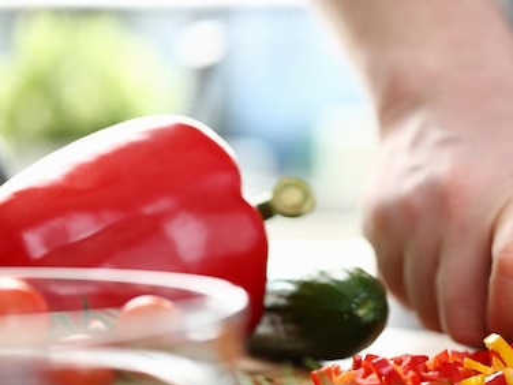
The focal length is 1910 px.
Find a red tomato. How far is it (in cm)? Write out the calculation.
Location: (148, 317)
Opposite edges: (116, 320), (180, 314)
Apparent size = √((180 − 116)² + (320 − 314)²) = 64 px
True size ≈ 2.6 cm
Distance = focal length × true size ÷ apparent size = 1910 × 2.6 ÷ 64 = 77.6 cm
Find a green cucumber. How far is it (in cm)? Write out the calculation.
Location: (319, 316)
Opposite edges: (250, 337), (386, 298)
Apparent size = √((386 − 250)² + (337 − 298)²) = 141 px
True size ≈ 8.3 cm
Distance = focal length × true size ÷ apparent size = 1910 × 8.3 ÷ 141 = 112.4 cm
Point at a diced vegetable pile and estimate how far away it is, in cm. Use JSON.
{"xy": [491, 372], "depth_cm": 97.4}
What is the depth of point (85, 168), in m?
1.044
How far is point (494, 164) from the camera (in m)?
1.206
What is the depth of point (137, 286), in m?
0.831
